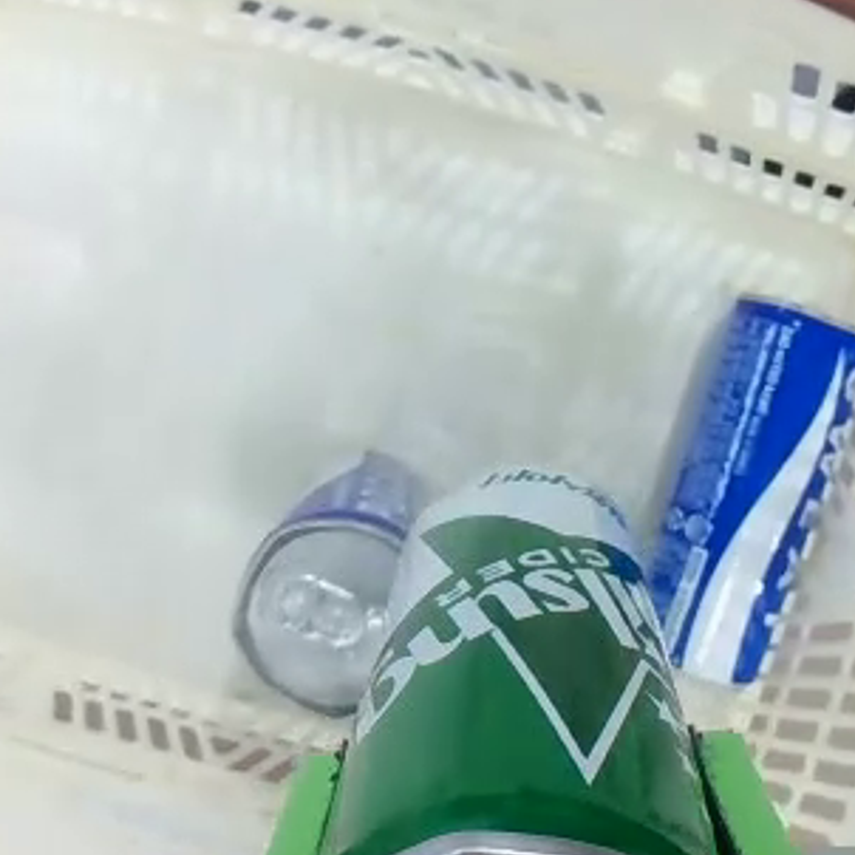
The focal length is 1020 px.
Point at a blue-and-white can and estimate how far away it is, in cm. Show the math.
Location: (760, 494)
Edge pixels: (687, 667), (804, 315)
Apparent size = sqrt((804 - 687)^2 + (667 - 315)^2) = 371 px
Physical size ≈ 12.6 cm
Distance = focal length * physical size / apparent size = 1020 * 12.6 / 371 = 34.6 cm
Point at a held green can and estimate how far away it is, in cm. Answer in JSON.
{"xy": [516, 737], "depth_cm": 11.9}
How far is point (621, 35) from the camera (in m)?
0.232
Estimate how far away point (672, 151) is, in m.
0.329
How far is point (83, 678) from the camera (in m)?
0.355
